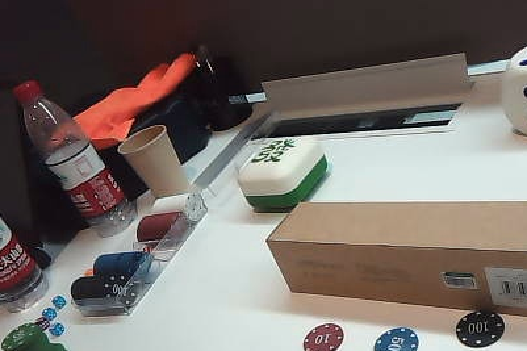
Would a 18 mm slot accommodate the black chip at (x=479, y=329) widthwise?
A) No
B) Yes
A)
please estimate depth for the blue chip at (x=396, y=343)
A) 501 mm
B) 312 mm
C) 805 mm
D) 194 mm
A)
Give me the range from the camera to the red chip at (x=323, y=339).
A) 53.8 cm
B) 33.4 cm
A)
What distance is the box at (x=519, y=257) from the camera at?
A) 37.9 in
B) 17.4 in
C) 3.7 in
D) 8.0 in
B)
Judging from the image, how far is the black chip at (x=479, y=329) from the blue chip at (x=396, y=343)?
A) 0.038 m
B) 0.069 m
B)
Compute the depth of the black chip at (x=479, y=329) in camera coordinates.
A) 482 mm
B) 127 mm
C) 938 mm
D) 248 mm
A)
